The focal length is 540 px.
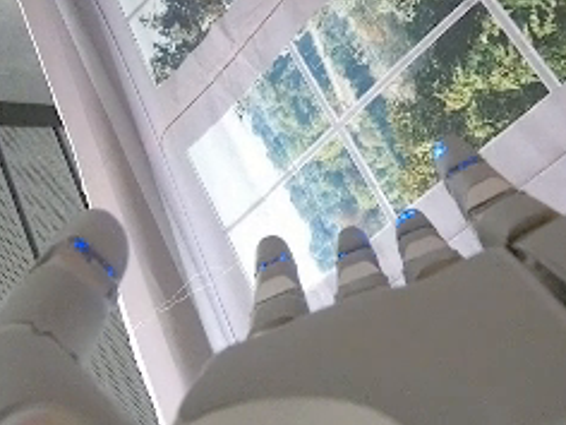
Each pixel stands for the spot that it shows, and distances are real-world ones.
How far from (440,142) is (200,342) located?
375mm

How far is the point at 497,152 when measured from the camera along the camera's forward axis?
48.5cm

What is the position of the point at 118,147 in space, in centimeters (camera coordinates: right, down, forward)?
(-22.8, -8.7, 78.4)

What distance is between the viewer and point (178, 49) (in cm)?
72.5

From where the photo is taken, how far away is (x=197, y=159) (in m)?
0.71

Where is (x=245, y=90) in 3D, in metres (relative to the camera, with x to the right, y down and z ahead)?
(-0.043, -0.140, 0.660)

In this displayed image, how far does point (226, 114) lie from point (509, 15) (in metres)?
0.35

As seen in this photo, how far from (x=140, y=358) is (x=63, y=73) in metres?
0.41

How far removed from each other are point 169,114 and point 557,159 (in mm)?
492

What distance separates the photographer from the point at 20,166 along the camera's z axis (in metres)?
1.57

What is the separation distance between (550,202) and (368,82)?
0.22 m

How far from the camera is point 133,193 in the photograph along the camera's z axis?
0.77 metres

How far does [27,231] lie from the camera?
1.49 metres

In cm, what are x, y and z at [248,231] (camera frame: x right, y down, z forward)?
(-3.8, 1.9, 66.0)

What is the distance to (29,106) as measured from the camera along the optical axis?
170.3cm

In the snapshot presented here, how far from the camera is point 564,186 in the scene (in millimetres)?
453

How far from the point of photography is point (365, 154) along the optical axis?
0.57 m
